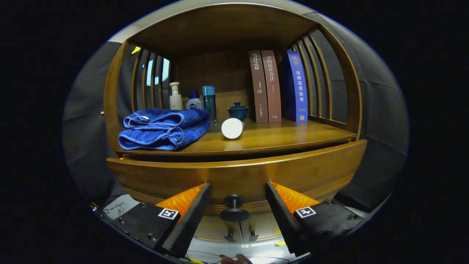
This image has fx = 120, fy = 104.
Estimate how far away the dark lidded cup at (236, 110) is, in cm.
38.4
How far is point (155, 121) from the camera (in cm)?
19.3
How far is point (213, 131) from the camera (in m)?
0.279
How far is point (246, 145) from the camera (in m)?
0.174
